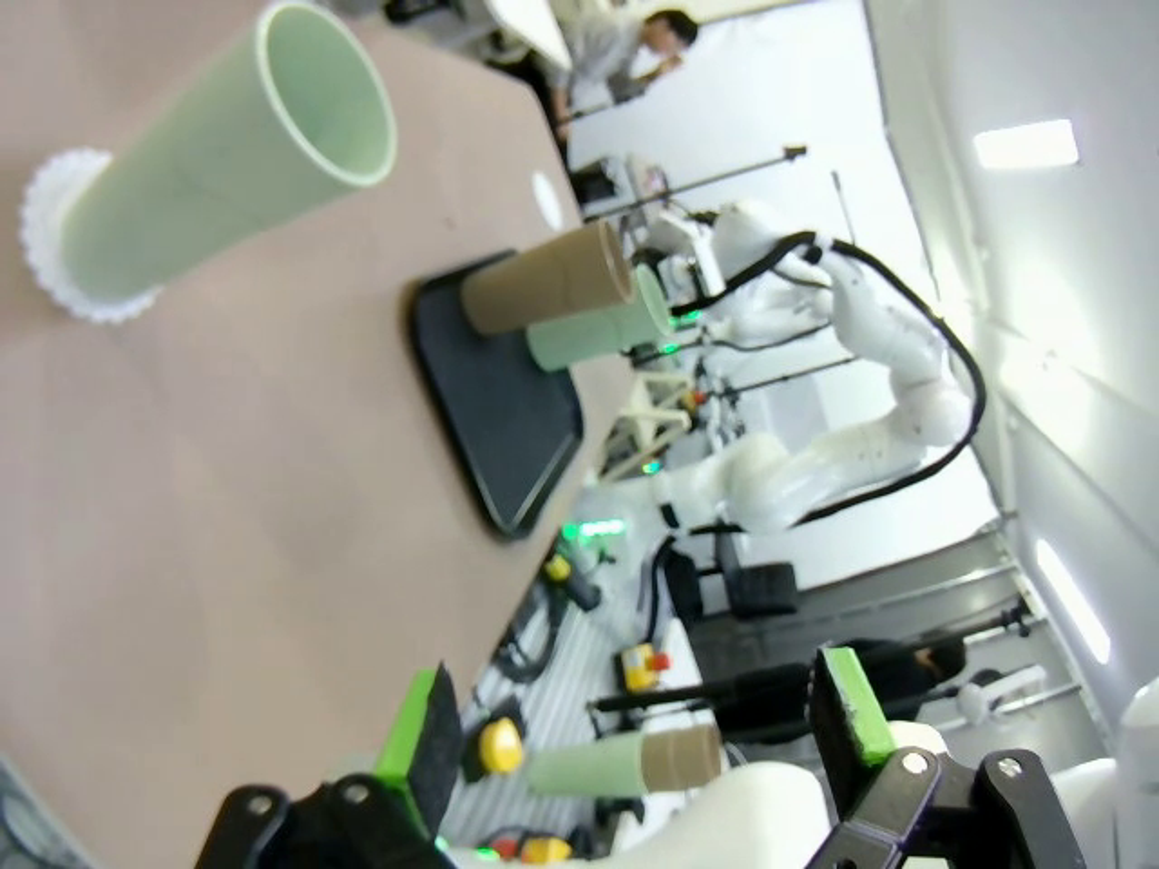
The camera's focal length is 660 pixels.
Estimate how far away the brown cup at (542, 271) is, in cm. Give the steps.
True size: about 6.9 cm
Edges: (537, 247), (554, 318)
Apparent size = sqrt((554 - 537)^2 + (318 - 247)^2) = 73 px
Distance = focal length * true size / apparent size = 660 * 6.9 / 73 = 62.4 cm
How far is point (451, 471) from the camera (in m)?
0.561
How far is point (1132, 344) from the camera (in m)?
1.984
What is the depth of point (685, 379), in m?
2.375
